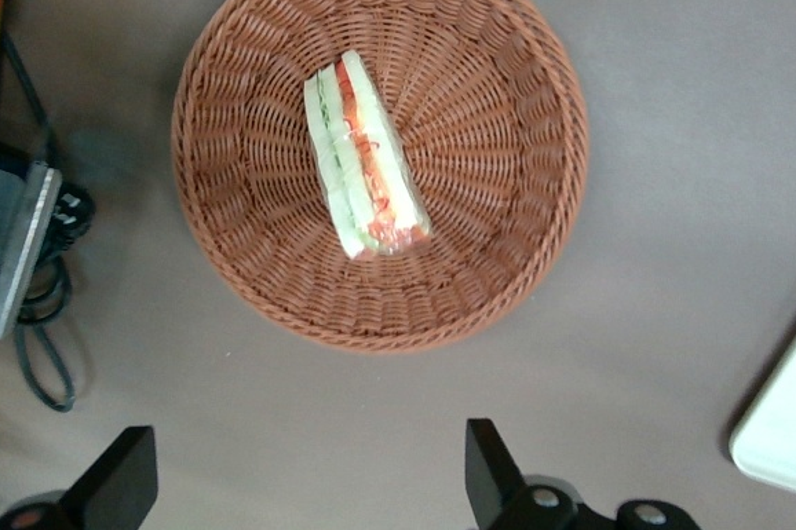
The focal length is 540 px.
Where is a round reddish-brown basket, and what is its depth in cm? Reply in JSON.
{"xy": [497, 83], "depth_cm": 39.4}
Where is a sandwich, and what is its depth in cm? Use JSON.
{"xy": [364, 159], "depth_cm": 33.0}
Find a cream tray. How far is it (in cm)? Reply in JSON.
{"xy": [789, 426], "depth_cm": 47.6}
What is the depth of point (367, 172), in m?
0.325
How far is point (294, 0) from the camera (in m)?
0.364
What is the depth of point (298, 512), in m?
0.549
